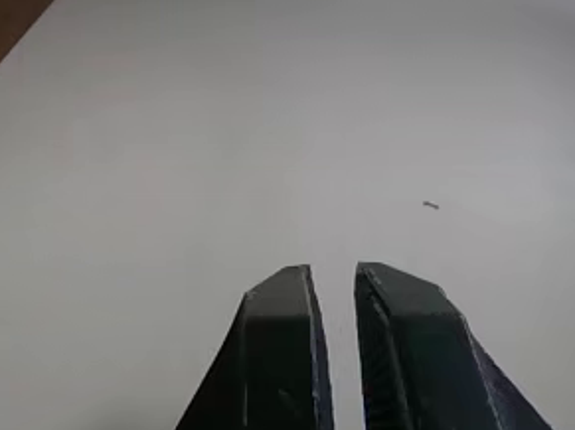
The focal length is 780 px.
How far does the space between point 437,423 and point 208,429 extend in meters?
0.020

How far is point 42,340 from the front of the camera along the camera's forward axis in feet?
0.453

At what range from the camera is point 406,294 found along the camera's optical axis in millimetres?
85

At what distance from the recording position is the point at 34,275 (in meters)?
0.148

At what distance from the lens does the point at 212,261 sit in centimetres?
15.3

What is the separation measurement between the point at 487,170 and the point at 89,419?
10.4 centimetres

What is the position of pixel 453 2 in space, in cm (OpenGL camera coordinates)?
(4.8, 6.2, -22.7)

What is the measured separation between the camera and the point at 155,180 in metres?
0.168

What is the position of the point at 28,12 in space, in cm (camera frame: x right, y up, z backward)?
(-6.7, 5.2, -19.9)

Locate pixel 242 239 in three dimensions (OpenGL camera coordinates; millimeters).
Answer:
(-9, -5, -158)

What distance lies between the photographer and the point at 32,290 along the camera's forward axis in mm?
146

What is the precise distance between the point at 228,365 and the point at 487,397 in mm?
25

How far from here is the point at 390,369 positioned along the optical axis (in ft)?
0.244

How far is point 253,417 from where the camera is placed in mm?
69

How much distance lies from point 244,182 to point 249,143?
0.013 metres

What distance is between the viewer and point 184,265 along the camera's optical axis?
0.499 ft
